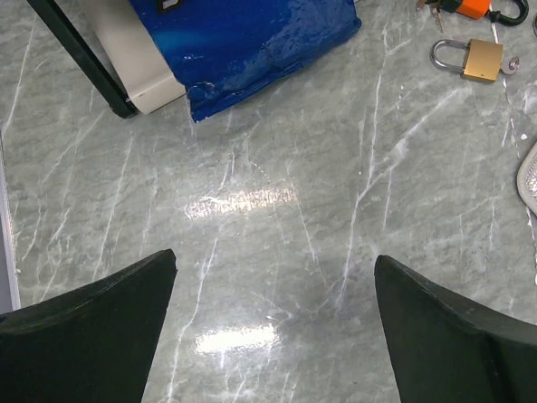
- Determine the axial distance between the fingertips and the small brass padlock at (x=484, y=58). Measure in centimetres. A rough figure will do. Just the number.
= 25
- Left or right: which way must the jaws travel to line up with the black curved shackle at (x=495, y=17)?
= right
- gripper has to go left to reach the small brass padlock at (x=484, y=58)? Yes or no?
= No
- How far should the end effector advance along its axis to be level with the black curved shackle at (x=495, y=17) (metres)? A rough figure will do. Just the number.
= 0.29
